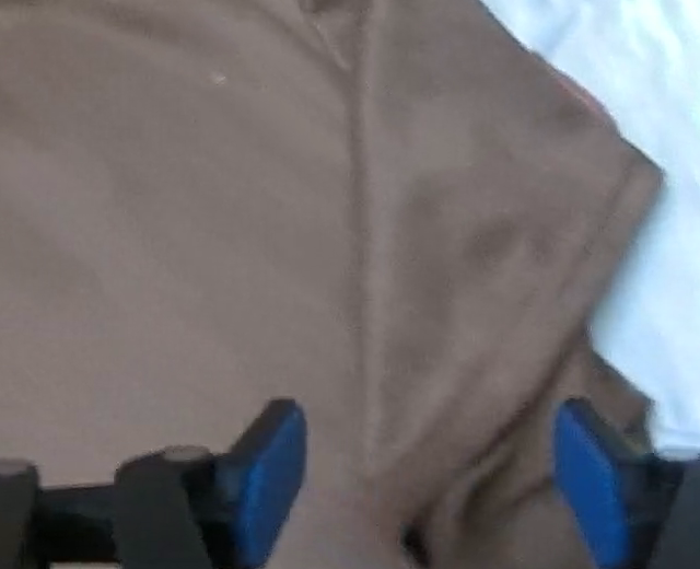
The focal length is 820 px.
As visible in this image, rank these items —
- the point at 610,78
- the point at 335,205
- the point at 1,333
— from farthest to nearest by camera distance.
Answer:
the point at 610,78 > the point at 335,205 > the point at 1,333

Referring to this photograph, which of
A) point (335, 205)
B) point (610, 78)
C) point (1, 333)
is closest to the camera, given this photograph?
point (1, 333)

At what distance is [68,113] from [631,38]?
0.229m

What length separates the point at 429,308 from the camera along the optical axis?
0.250m

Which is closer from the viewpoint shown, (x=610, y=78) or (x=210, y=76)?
(x=210, y=76)

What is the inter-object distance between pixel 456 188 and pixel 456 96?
0.127ft

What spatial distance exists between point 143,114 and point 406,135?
90mm

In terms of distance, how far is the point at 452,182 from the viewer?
0.884 feet

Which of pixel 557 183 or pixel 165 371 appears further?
pixel 557 183

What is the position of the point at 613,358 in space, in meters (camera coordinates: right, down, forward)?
(0.089, 0.026, 0.264)

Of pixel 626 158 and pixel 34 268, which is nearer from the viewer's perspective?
pixel 34 268

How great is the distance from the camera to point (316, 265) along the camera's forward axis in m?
0.251

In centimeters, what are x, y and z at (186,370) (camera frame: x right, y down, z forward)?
(-4.8, 2.5, 23.1)

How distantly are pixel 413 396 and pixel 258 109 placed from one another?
0.358ft

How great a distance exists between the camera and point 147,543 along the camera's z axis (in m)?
0.081

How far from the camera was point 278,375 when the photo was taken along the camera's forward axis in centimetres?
23.5

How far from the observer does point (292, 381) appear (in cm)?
23.5

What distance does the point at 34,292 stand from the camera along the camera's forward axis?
231 mm

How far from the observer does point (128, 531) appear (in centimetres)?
8.4

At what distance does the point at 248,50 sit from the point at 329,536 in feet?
0.543

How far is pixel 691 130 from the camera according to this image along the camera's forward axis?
308 millimetres

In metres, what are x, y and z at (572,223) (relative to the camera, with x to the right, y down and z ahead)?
(0.077, -0.020, 0.271)

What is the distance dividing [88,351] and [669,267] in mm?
205
